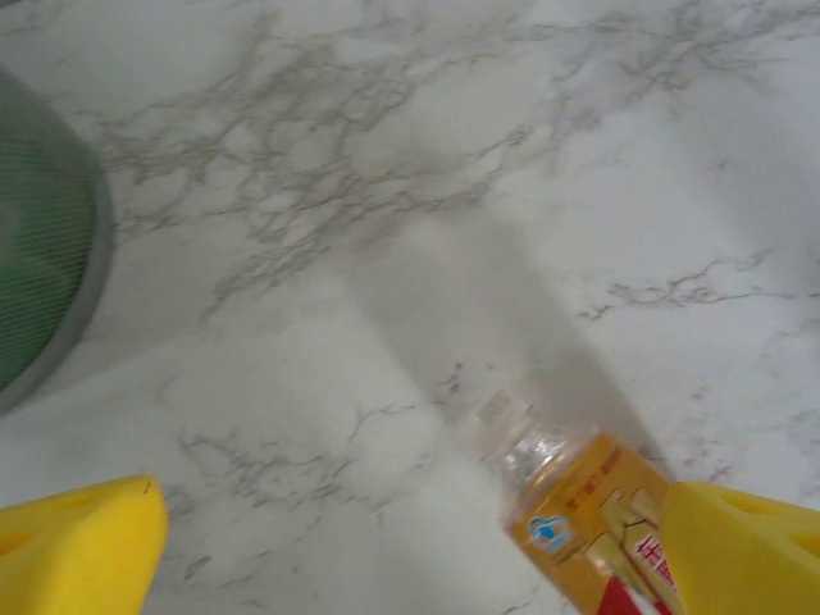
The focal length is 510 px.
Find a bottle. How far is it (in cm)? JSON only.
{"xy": [584, 496], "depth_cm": 17.5}
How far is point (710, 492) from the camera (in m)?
0.083
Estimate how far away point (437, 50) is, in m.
0.297
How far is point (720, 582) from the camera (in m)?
0.077
